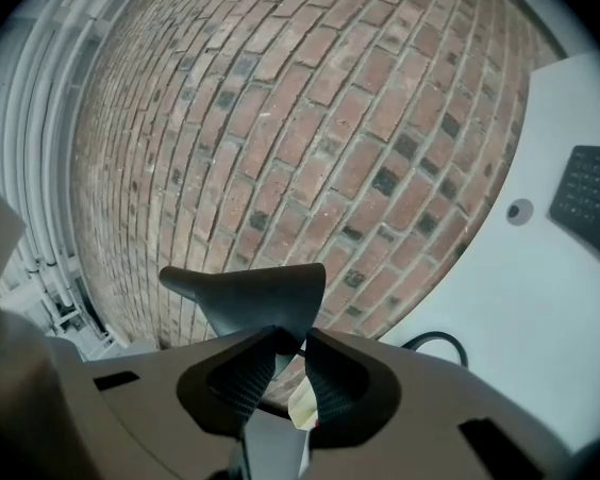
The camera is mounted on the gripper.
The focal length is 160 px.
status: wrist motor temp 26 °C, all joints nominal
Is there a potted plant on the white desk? No, there's no potted plant on the desk.
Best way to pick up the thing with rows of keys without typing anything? grip it by the edges
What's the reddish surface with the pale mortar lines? a brick wall
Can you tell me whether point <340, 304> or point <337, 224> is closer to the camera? point <337, 224>
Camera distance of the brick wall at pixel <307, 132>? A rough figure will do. 26 centimeters
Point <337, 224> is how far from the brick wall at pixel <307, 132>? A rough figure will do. 18 centimeters
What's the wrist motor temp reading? The wrist motor is at 26 °C.
